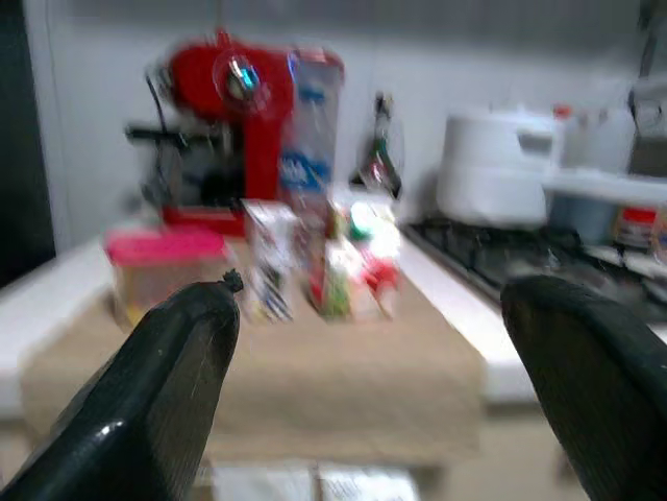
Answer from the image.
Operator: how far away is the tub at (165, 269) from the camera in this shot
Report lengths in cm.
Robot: 34.4 cm
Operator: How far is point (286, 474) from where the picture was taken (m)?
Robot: 0.315 m
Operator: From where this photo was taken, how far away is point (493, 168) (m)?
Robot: 0.641 m
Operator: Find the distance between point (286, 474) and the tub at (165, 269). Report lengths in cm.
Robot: 18.4 cm
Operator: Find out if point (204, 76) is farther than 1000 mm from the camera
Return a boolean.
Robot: False
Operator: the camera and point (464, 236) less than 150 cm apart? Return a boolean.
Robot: True
